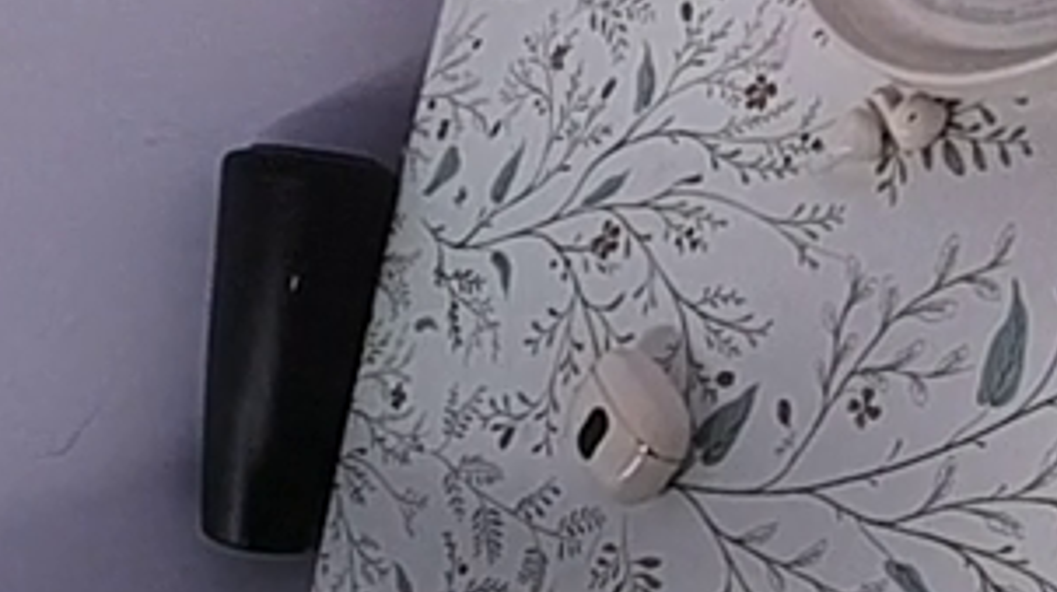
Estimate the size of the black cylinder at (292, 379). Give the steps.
Real size ≈ 21.1 cm
Endpoints: (278, 550), (312, 152)
Size in pixels = √((312 − 278)² + (550 − 152)²) = 399 px
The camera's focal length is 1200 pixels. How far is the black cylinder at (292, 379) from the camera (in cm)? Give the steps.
Distance from the camera = focal length × real size ÷ size in pixels = 1200 × 21.1 ÷ 399 = 63.5 cm
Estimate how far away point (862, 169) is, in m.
0.357
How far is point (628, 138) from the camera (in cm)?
45.9
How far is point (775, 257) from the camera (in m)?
0.385
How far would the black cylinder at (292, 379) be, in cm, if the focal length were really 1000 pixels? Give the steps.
Distance from the camera = focal length × real size ÷ size in pixels = 1000 × 21.1 ÷ 399 = 52.9 cm
